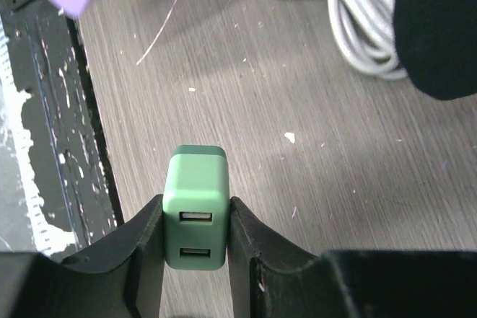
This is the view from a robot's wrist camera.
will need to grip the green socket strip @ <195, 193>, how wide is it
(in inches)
roughly 1.0 in
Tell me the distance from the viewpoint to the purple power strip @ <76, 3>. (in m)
roughly 0.227 m
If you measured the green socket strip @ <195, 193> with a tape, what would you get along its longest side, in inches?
roughly 2.1 in
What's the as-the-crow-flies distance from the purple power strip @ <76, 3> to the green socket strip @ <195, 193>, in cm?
roughly 19.3 cm
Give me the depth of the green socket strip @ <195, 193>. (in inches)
roughly 4.6 in
